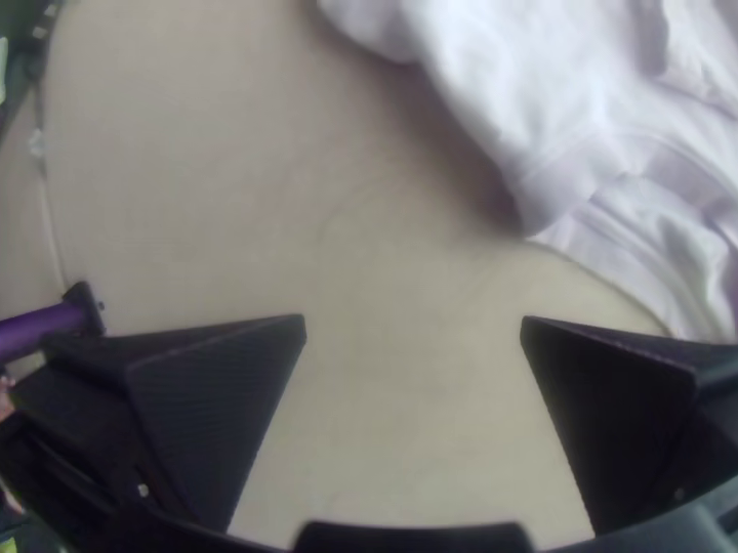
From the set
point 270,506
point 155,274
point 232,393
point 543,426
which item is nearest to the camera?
point 232,393

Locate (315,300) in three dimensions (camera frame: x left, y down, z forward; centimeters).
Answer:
(2.6, 1.2, 16.8)

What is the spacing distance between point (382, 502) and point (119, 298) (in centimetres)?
21.5

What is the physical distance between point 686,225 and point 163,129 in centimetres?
29.6

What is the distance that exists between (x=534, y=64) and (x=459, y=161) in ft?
0.20

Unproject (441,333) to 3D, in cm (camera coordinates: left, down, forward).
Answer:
(-3.3, 2.7, 16.0)

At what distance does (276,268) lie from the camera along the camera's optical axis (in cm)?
16.9

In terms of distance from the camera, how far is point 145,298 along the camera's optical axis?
0.631 ft

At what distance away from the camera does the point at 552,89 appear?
0.13 metres

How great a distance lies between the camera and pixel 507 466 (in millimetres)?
169

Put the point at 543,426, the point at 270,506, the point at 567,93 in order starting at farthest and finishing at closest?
the point at 270,506 > the point at 543,426 > the point at 567,93

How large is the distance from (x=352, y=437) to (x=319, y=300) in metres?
0.08

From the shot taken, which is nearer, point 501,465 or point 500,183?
point 500,183

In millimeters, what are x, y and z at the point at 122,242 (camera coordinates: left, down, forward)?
(163, -16, 189)

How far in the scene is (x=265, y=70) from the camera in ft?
0.49

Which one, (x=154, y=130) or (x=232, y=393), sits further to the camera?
(x=154, y=130)

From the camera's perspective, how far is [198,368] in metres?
0.06

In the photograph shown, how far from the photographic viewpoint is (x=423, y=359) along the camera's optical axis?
164mm

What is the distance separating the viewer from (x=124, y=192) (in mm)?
182

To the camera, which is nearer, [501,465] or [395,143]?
[395,143]

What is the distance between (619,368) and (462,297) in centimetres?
10.0

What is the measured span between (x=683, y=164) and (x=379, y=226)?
6.41 inches

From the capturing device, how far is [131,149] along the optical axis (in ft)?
0.58
